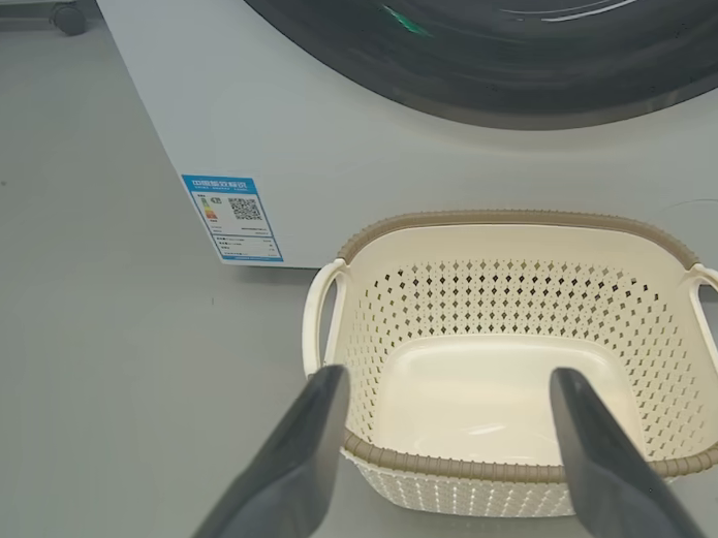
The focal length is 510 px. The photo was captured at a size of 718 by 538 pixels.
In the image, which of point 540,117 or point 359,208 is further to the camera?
point 359,208

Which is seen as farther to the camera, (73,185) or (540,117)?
(73,185)

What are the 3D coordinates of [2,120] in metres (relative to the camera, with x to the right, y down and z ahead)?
(-0.542, -0.225, 0.902)

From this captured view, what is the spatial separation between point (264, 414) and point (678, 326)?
364 mm

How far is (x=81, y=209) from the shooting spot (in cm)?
71.7

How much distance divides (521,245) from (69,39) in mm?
1035

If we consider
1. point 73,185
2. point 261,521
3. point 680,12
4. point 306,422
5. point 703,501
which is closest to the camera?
point 261,521

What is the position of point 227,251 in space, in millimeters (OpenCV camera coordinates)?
(-132, -16, 560)

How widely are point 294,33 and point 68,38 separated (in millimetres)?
961

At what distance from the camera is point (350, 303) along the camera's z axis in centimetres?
40.4

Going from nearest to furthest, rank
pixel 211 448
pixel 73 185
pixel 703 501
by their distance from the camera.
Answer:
pixel 703 501 → pixel 211 448 → pixel 73 185

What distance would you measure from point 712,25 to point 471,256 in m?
0.235

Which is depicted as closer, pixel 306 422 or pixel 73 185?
pixel 306 422

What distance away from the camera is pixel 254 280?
1.941 feet

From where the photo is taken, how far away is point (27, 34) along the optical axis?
1135 mm

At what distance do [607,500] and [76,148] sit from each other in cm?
89.2

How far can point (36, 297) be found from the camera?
0.614m

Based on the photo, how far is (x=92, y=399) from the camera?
0.507 meters

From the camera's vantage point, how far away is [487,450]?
40.8cm

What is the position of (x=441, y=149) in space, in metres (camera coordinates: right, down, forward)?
(0.068, -0.097, 0.417)

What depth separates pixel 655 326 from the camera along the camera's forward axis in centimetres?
38.5

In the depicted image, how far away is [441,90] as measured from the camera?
1.099ft

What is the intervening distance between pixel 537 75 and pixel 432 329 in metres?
0.253
